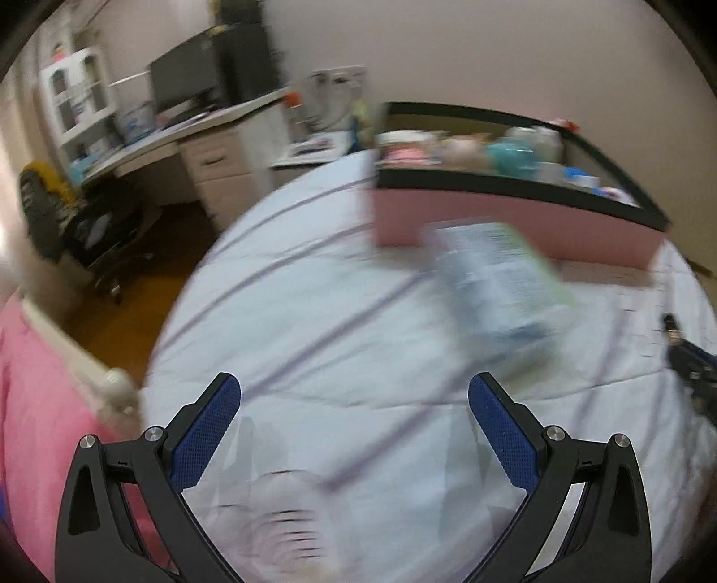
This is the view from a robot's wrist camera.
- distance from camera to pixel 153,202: 182.6 cm
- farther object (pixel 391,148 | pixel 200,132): pixel 200,132
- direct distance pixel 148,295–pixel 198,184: 74.9 cm
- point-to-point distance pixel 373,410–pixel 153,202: 256.8 cm
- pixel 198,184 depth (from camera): 96.4 cm
